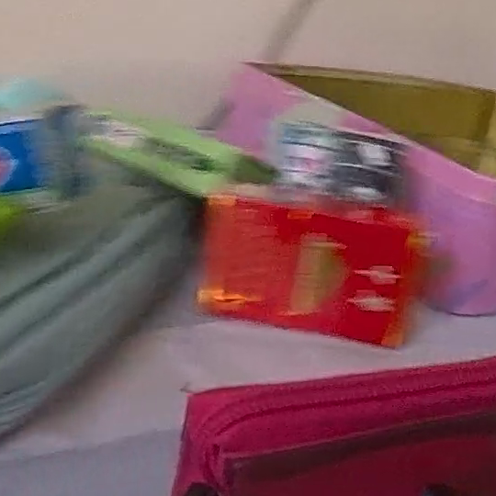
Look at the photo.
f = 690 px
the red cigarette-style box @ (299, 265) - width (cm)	5.3
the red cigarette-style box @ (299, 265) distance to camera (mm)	275
